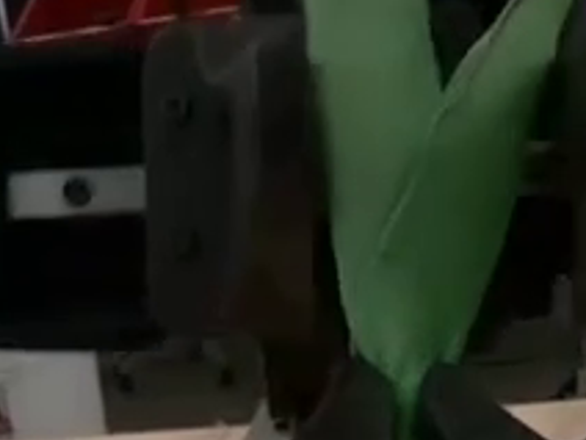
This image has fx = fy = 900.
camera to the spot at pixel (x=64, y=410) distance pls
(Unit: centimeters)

Its depth is about 234 centimeters.

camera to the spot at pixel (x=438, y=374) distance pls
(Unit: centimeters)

Its depth is about 10 centimeters.

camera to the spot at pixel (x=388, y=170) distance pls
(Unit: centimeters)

Its depth is about 12 centimeters.

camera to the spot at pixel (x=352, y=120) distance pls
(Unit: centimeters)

Its depth is about 12 centimeters.

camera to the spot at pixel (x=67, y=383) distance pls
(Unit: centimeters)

Its depth is about 233 centimeters.

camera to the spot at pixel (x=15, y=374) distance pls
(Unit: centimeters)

Its depth is about 225 centimeters.

